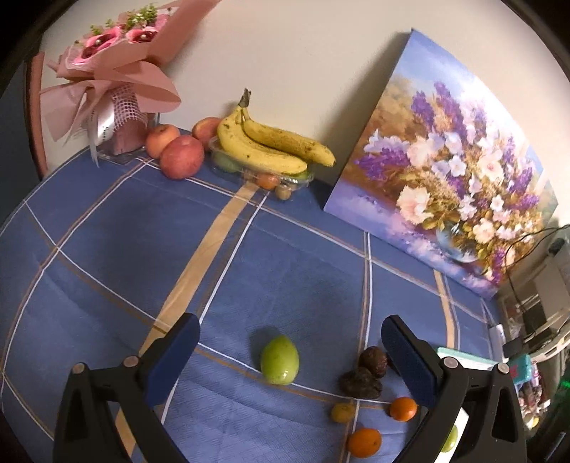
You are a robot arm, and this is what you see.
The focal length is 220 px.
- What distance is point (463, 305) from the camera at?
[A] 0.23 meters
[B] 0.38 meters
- B
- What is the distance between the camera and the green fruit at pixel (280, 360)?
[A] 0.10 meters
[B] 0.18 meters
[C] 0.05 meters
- B
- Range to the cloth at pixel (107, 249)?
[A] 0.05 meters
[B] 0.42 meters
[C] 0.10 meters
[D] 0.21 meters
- D
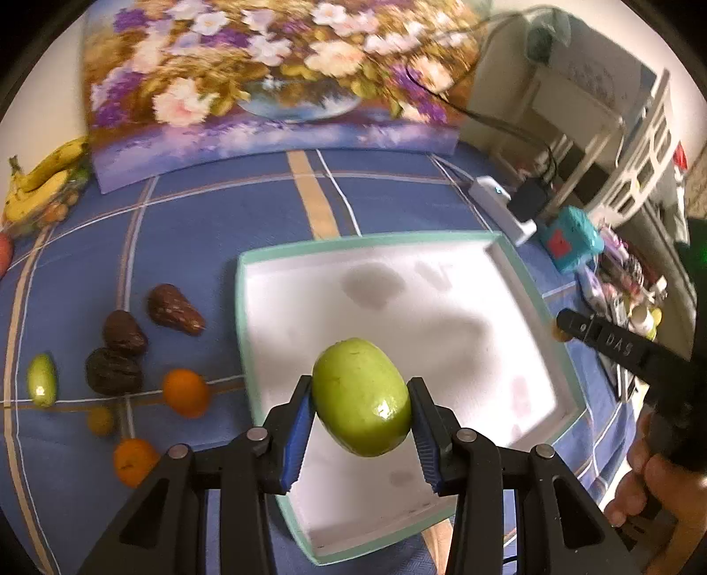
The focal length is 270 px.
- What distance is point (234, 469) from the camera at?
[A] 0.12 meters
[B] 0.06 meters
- B
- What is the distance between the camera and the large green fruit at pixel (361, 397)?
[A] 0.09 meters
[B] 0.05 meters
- A
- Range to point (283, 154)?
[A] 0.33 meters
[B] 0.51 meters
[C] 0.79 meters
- A
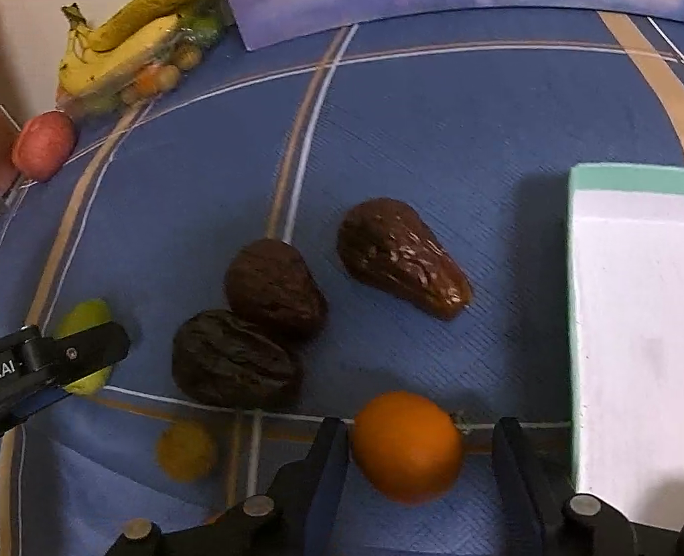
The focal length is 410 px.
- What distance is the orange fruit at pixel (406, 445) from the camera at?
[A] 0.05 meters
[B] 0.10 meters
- B
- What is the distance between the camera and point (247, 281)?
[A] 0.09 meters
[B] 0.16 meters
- B
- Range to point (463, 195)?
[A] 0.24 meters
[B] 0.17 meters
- B
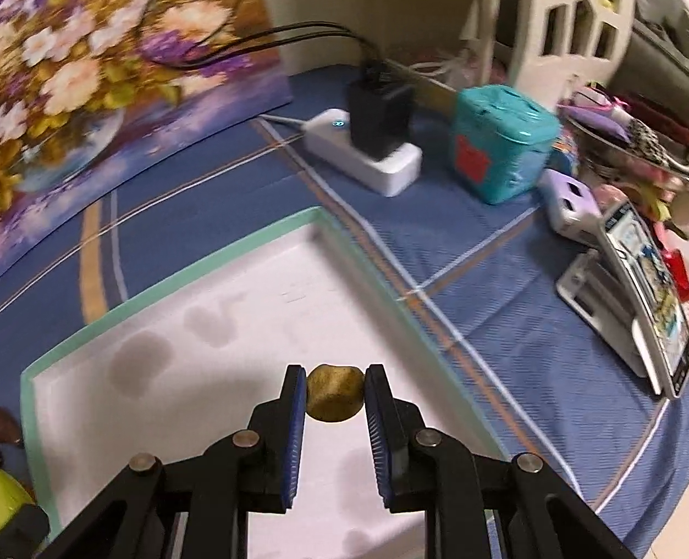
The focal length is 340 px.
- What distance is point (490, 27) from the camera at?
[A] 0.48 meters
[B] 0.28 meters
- B
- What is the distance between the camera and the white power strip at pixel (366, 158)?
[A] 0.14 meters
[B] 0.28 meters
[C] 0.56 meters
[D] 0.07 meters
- B
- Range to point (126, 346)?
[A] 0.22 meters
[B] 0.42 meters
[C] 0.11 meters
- A
